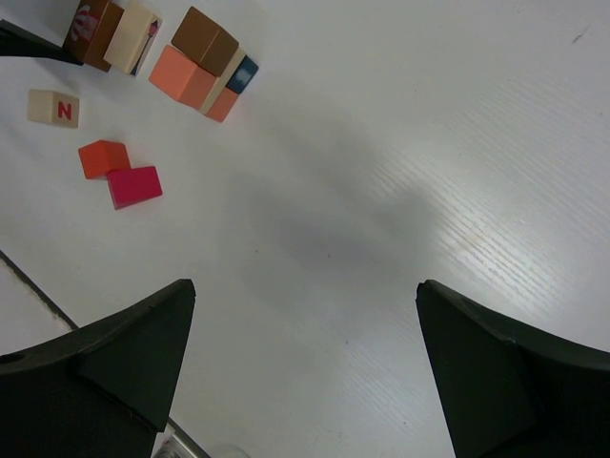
**Placing cropped thumbnails of the dark brown block at (202,40) and the pale wood block at (50,107) side by side in their original left-to-right order, which would be at the right end, the dark brown block at (202,40) or the pale wood block at (50,107)?**
the dark brown block

**Sweeping a ruler's edge top-to-bottom across the picture, which object does it meet first, the red-orange cube at (102,156) or the dark brown block at (202,40)?**
the dark brown block

**Suppose you tipped the photo onto its side so its top edge faced right. Which of the magenta block at (132,186) or the dark brown block at (202,40) would sit nearer the right edge?**
the dark brown block

**Pushing it toward the image centre, which direction does the dark brown block at (202,40) go: left or right?**
right

**Should a rope on the magenta block at (132,186) be pulled rightwards to centre it in the frame?**
yes

**If someone blew on the pale wood block at (50,107) from the side facing away from the middle of the photo, which way would it drift in the image, right or left?**
right

